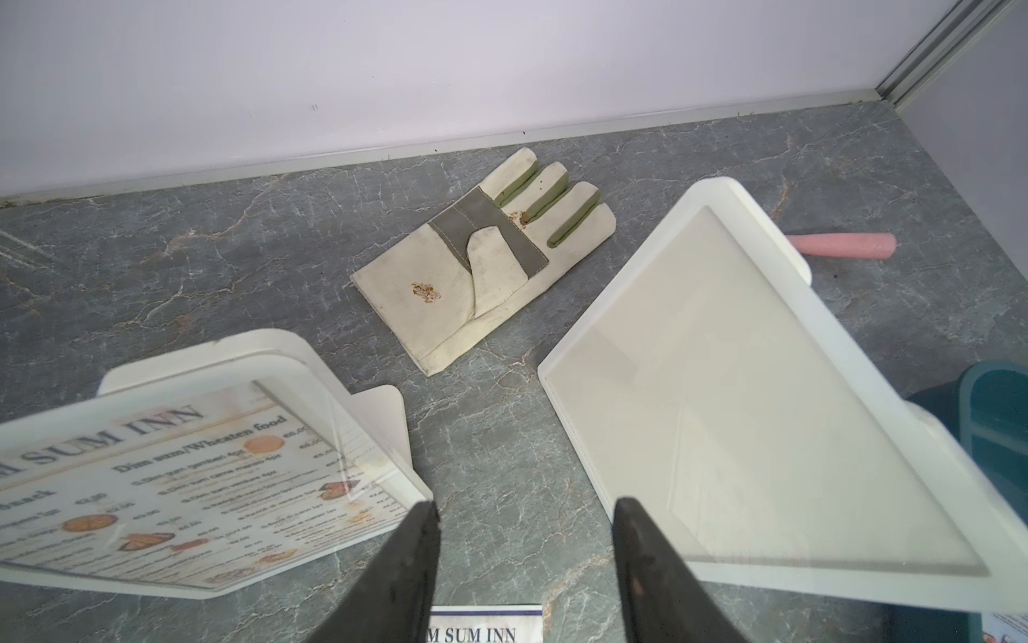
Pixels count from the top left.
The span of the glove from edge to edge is 13.4 centimetres.
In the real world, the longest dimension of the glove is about 25.0 centimetres.
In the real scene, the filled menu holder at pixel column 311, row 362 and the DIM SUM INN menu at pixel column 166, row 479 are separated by 8.4 centimetres, point to point.
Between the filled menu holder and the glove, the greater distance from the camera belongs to the glove.
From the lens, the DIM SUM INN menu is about 14.7 centimetres away.
